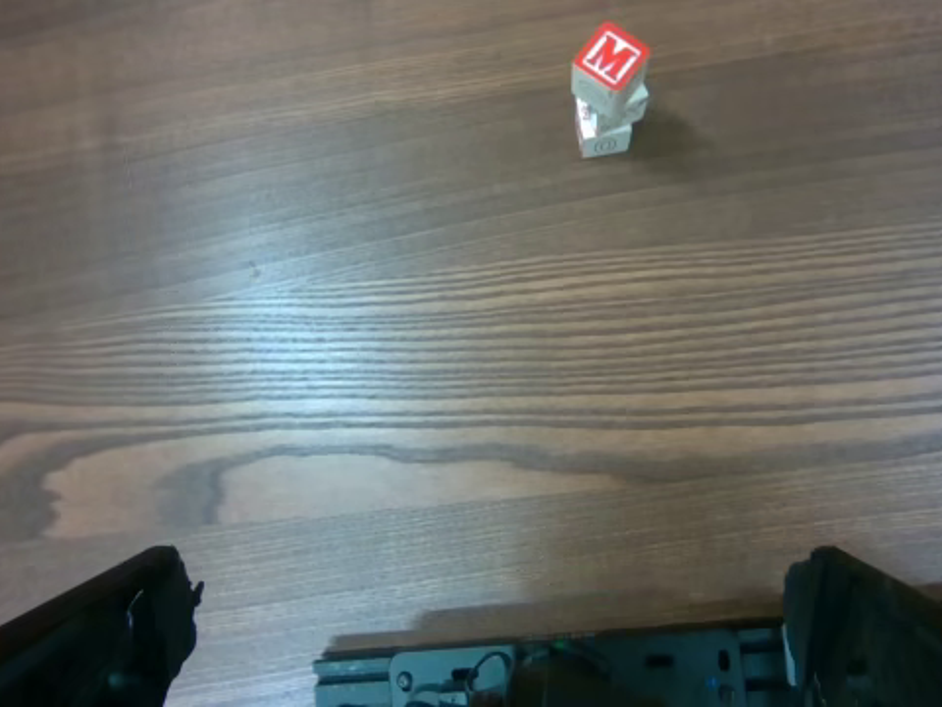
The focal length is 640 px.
[request] How wide does the hand have to open to take the cube @ (611, 61)? A rough figure will do.
[reply] Edge to edge, the cube @ (611, 61) spans 0.04 meters.
